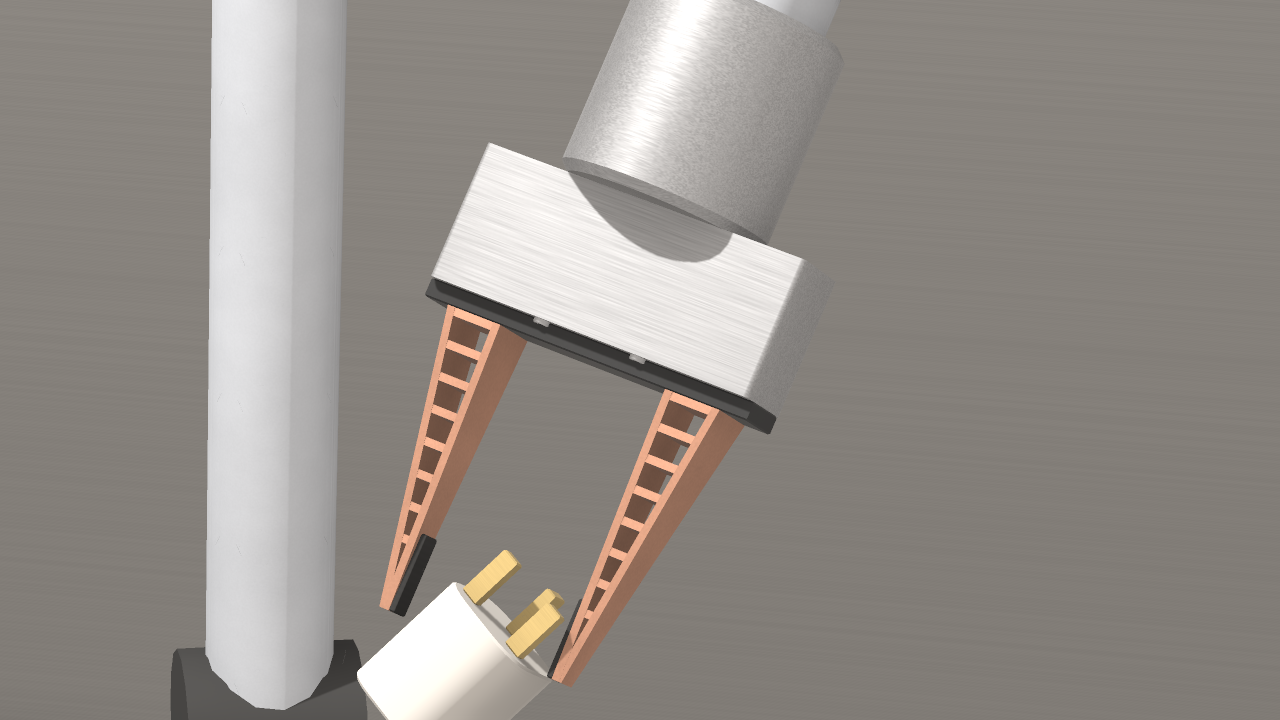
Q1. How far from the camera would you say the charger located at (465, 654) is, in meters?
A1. Roughly 1.53 metres from the viewpoint.

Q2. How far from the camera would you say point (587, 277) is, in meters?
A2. Roughly 1.55 metres from the viewpoint.

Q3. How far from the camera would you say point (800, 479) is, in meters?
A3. Roughly 2.41 metres from the viewpoint.

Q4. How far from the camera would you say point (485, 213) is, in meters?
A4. Roughly 1.57 metres from the viewpoint.

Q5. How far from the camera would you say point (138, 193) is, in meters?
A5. Roughly 2.45 metres from the viewpoint.

